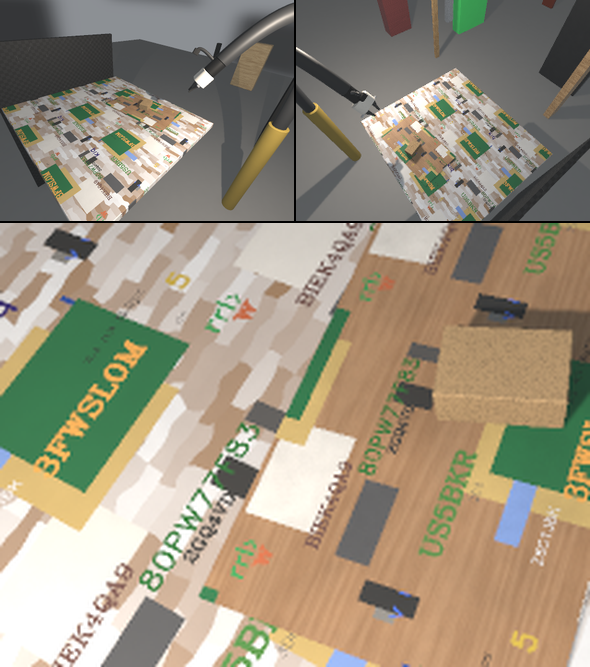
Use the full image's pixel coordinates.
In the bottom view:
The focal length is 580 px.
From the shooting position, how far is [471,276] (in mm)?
394

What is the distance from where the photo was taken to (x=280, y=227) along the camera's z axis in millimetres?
473

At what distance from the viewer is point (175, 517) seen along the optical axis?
15.20 inches

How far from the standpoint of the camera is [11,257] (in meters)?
0.55

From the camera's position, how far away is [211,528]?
37.4 cm

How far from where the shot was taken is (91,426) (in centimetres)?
44.1

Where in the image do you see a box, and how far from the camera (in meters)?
(503, 375), 0.319 meters
